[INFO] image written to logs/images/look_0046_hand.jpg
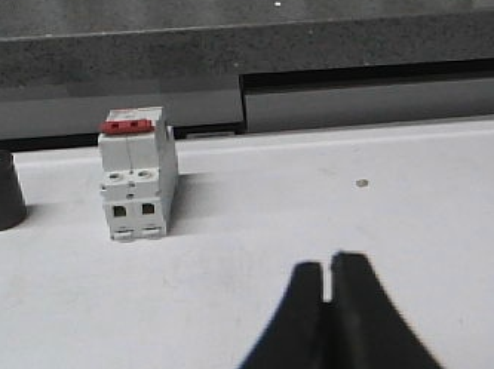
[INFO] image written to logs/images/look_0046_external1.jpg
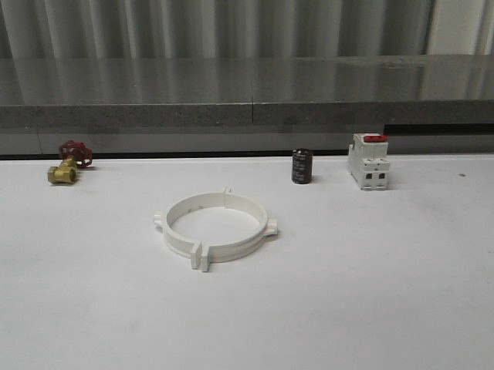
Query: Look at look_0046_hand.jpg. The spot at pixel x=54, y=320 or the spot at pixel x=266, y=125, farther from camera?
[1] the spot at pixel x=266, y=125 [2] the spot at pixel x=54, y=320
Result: 1
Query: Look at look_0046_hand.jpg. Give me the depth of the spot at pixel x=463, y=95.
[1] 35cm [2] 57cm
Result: 2
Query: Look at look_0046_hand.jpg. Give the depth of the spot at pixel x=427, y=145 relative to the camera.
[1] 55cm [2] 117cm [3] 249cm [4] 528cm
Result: 1
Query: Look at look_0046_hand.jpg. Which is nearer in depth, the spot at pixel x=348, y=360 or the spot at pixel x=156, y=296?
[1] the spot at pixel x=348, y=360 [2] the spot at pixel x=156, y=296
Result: 1
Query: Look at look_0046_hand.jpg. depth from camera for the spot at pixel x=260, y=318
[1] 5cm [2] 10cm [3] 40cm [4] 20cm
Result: 3
